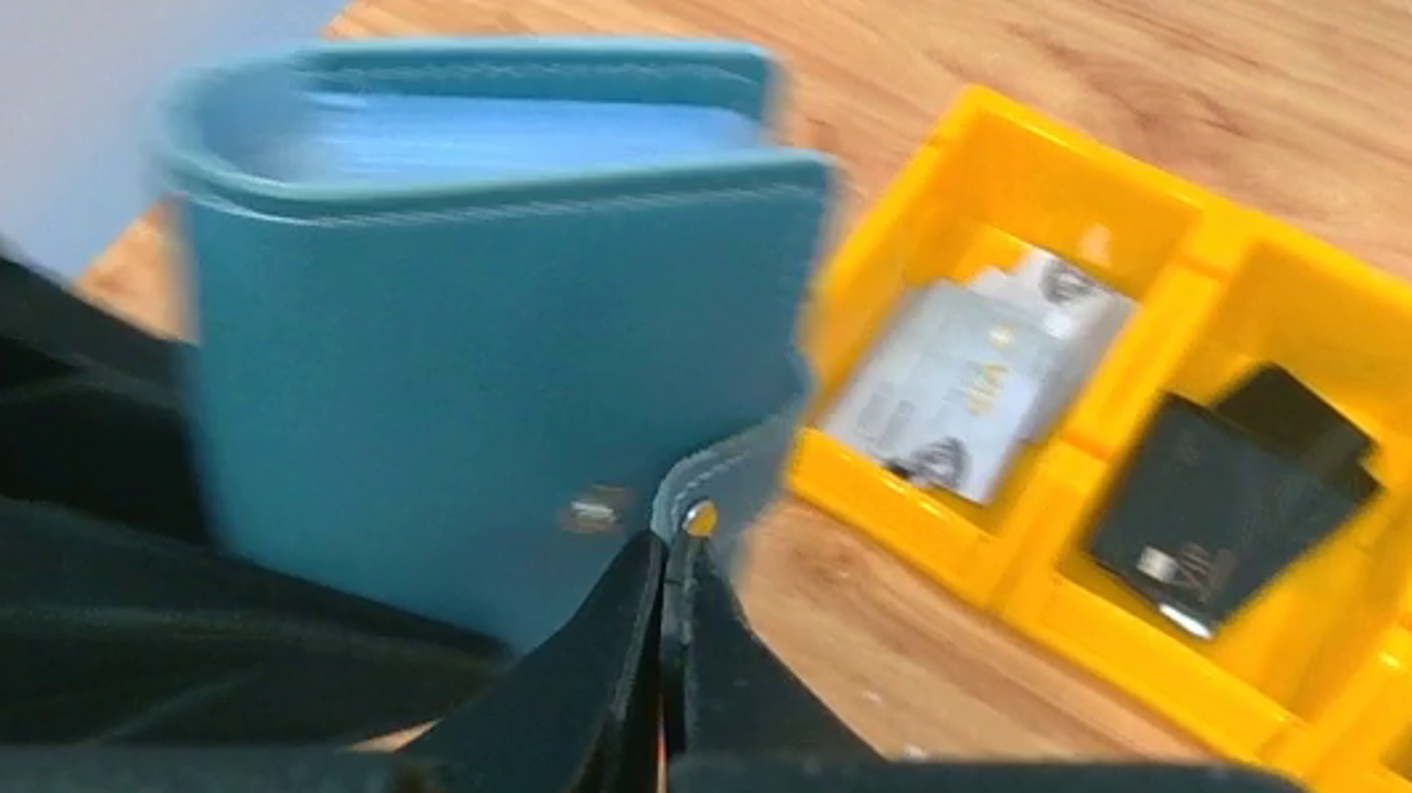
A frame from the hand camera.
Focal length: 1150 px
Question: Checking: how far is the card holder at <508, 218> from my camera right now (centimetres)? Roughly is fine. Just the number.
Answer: 12

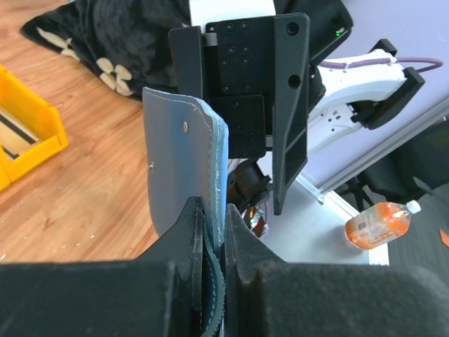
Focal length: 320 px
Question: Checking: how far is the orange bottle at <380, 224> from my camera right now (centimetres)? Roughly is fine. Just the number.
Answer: 84

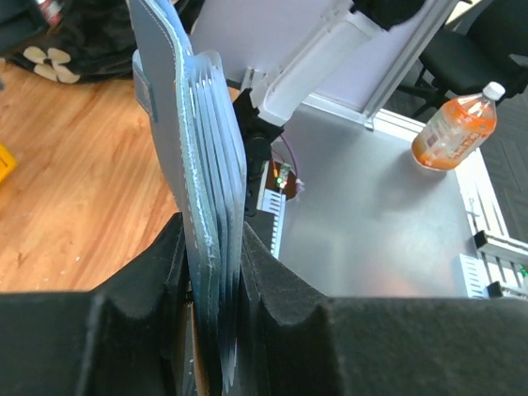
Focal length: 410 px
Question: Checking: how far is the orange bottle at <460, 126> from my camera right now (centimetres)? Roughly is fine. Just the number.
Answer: 77

